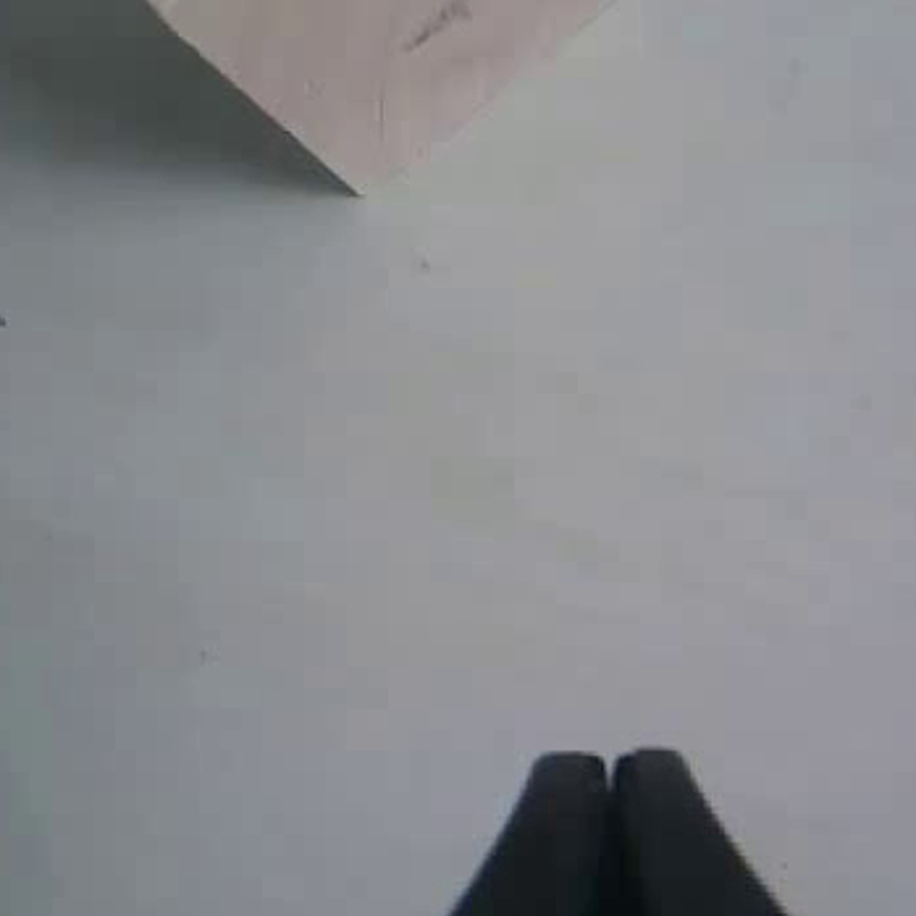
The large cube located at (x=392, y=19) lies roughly nineteen centimetres from the fingertips.
